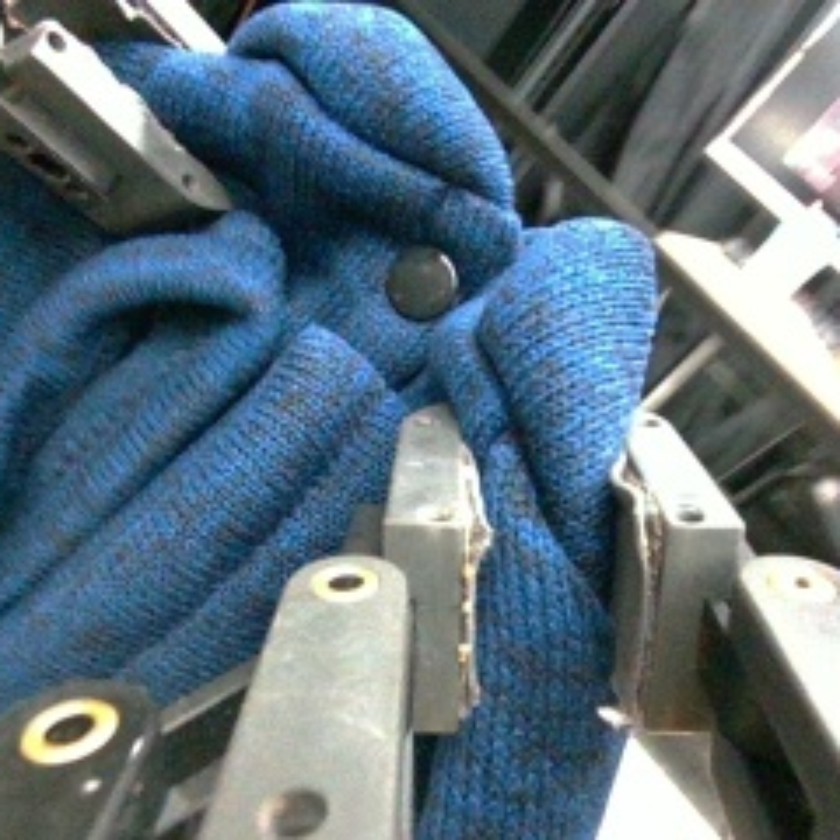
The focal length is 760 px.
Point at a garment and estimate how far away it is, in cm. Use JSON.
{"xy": [159, 435], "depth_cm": 11.9}
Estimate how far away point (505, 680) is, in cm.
8.3
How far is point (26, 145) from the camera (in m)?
0.117
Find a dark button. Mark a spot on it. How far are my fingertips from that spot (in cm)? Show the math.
Where the fingertips would meet: pixel (524, 464), depth ≈ 11.2 cm
Dark button: pixel (425, 278), depth ≈ 11.9 cm
Forward = object depth - fingertip depth = 11.9 - 11.2 = 0.7 cm
Right of the fingertips ≈ -1.5 cm
Down from the fingertips ≈ -2.9 cm
Total distance = √(forward² + right² + down²) = √(0.7² + (-1.5)² + (-2.9)²) = 3.3 cm
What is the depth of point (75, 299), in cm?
12.2
